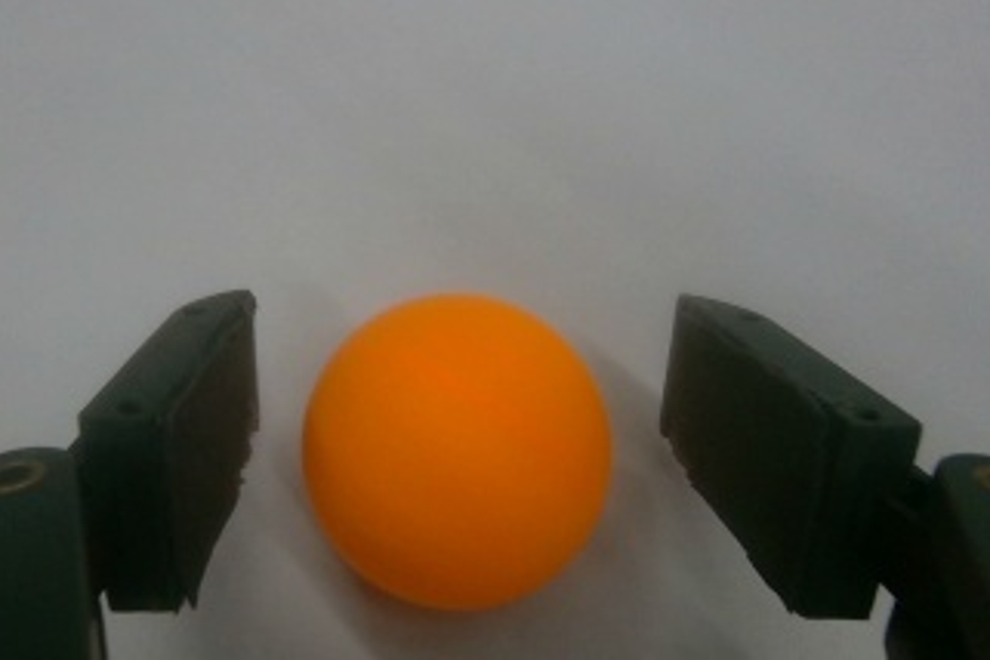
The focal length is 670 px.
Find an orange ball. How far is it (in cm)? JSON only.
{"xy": [457, 445], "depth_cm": 7.9}
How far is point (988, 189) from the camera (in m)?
0.135
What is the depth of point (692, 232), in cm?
13.2
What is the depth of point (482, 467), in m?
0.078
